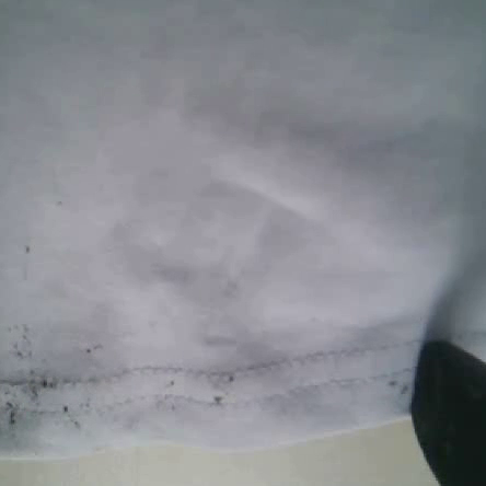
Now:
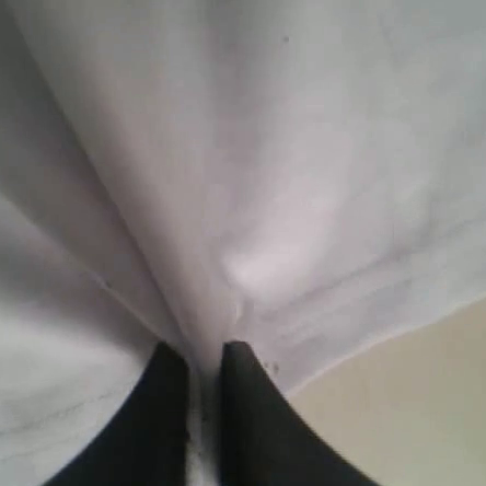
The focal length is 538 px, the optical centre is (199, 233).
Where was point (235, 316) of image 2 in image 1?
[310, 293]
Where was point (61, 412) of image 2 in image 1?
[55, 329]
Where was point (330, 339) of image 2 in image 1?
[398, 354]
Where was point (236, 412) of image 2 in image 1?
on the gripper
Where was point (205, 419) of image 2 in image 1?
on the gripper
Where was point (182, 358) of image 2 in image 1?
on the gripper
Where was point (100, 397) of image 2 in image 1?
[108, 329]
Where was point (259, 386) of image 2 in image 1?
on the gripper
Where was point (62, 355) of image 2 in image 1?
[84, 264]
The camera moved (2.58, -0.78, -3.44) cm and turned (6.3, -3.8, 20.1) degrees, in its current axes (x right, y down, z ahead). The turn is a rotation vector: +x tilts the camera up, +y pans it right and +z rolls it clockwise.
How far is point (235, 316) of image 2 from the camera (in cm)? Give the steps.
Match in image 1: (310, 293)
Lens distortion: small
Corrected for the turn = (310, 293) rotated by (-6.3, 3.8, -20.1) degrees = (374, 304)
Parallax in x = 374 - 235 = 139 px
Pixels from centre = 374 - 199 = 175 px
Depth = (focal length · move right - pixels from centre · move ahead) / parallax = (538 · 2.58 - 175 · (-3.44)) / 139 = (1388.04 - (-602)) / 139 = 1990.04 / 139 = 14.3 cm
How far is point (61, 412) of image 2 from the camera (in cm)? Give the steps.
Match in image 1: (55, 329)
Lens distortion: small
Corrected for the turn = (55, 329) rotated by (-6.3, 3.8, -20.1) degrees = (141, 427)
Parallax in x = 141 - 61 = 80 px
Pixels from centre = 141 - 199 = -58 px
Depth = (focal length · move right - pixels from centre · move ahead) / parallax = (538 · 2.58 - (-58) · (-3.44)) / 80 = (1388.04 - 199.52) / 80 = 1188.52 / 80 = 14.9 cm
